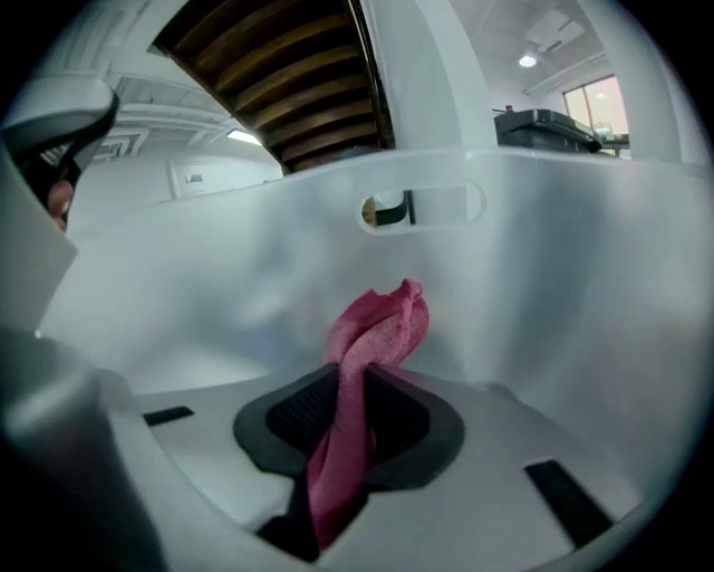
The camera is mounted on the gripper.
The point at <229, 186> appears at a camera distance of 2.25 m.
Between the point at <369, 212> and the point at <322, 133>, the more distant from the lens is the point at <322, 133>.
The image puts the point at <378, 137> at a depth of 1.51 m.
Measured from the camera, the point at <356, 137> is 1.51 m away.
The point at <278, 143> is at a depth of 1.44 m.
